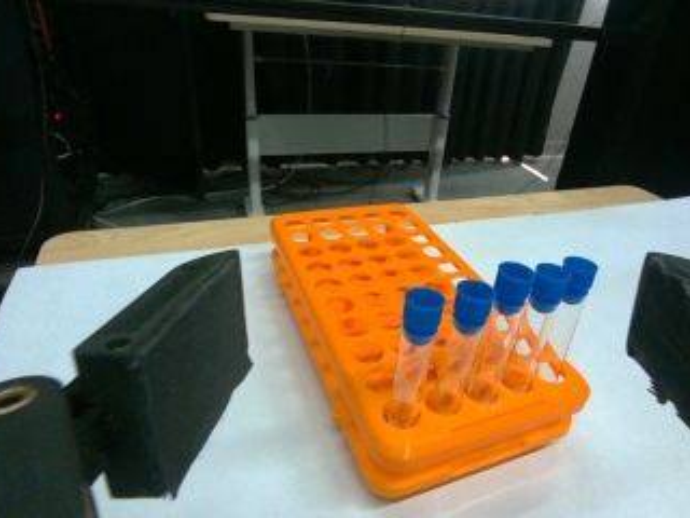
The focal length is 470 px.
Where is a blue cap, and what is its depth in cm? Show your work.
Position in the image: (423, 301)
Endpoints: (415, 344), (428, 287)
Apparent span = √((428 − 415)² + (344 − 287)²) = 58 px
True span ≈ 2.4 cm
Distance = focal length × true span ÷ apparent span = 470 × 2.4 ÷ 58 = 19.4 cm
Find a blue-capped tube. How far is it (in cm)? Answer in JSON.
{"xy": [475, 292], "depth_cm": 19.8}
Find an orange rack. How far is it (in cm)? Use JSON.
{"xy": [354, 253], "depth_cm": 34.4}
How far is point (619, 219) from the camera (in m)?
0.580
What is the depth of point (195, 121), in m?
1.493
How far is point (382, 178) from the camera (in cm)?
226.8
